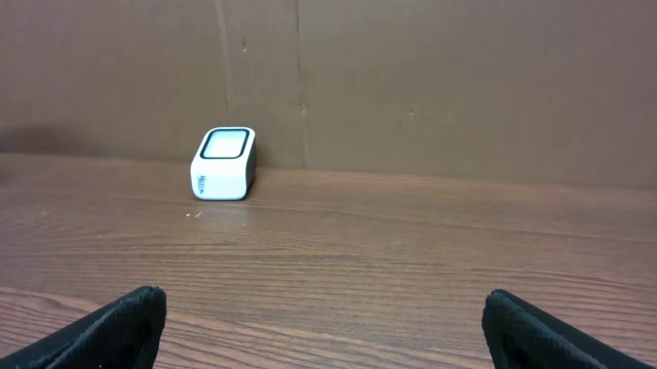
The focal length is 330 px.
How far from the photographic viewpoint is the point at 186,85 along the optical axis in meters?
0.633

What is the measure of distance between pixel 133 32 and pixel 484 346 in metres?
0.724

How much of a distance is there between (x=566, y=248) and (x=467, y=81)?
0.280 meters

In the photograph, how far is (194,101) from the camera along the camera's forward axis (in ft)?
2.111

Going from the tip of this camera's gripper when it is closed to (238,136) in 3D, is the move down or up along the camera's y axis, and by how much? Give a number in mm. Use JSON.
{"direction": "up", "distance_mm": 114}

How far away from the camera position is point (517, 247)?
41.0 centimetres

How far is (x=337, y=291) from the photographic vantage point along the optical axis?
1.148 feet

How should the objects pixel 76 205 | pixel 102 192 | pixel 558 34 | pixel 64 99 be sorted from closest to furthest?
pixel 558 34, pixel 76 205, pixel 102 192, pixel 64 99

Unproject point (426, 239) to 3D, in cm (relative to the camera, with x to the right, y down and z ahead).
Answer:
(13.0, 7.3, 43.0)

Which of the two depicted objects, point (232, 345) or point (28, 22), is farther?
point (28, 22)

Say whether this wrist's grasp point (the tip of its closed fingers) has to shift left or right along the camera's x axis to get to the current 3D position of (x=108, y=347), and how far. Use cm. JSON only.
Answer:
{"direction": "left", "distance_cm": 4.7}

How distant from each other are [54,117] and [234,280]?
0.672 meters

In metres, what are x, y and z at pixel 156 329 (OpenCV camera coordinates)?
(-0.047, 0.041, 0.092)

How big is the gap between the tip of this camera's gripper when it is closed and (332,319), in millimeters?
242

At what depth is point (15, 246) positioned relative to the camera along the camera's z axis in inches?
17.21

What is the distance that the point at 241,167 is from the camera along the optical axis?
519 mm

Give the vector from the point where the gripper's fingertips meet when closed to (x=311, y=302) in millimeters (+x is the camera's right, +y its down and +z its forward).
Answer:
(-14, 87, 242)

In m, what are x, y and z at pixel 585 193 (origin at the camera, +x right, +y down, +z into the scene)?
(0.420, 0.016, 0.533)

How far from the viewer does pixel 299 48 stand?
0.560 meters

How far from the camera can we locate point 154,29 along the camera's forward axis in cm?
60.0

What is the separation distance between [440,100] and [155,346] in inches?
21.41

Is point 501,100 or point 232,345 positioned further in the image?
point 501,100

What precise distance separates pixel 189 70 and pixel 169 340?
490 millimetres

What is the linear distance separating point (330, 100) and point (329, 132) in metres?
0.058

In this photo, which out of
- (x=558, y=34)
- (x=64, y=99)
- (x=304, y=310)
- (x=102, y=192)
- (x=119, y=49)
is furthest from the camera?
(x=64, y=99)

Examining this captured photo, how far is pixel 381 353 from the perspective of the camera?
11.15 inches
